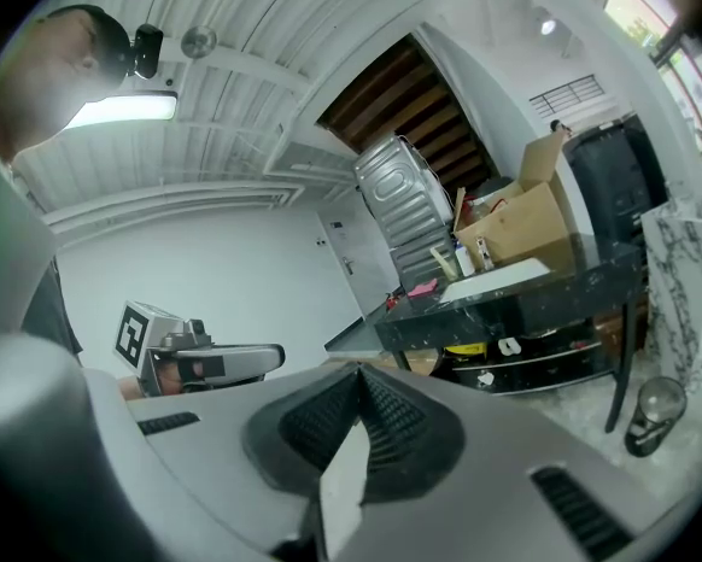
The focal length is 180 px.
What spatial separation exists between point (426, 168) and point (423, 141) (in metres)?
0.927

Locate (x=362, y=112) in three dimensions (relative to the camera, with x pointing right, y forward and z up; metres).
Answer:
(0.110, 1.510, 1.799)

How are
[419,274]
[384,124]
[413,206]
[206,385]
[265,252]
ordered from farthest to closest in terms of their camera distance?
1. [265,252]
2. [384,124]
3. [419,274]
4. [413,206]
5. [206,385]

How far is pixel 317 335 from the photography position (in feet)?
7.730

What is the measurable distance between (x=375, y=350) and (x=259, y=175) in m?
2.529

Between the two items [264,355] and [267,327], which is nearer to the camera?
[264,355]

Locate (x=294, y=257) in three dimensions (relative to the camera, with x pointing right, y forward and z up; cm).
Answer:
(-78.8, 248.1, 32.8)

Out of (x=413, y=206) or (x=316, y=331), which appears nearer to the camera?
(x=413, y=206)

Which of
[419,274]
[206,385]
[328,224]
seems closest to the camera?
[206,385]

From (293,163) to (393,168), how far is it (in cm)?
156.4

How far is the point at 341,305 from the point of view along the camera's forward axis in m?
2.794

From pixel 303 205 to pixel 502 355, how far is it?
312.5 centimetres

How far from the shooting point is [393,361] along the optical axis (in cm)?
151.2

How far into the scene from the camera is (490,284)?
60.6 cm

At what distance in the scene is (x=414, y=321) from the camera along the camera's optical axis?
666 millimetres

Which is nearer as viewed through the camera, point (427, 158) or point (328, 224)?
point (427, 158)

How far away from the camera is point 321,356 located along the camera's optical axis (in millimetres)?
2293

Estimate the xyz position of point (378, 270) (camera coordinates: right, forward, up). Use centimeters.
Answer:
(56.2, 372.5, 21.3)

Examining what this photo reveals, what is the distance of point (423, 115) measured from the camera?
4.726 feet

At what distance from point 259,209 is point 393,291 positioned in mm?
2898

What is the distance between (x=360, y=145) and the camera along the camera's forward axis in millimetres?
1851

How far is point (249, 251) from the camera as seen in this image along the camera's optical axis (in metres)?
2.053

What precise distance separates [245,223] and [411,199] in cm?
202.1
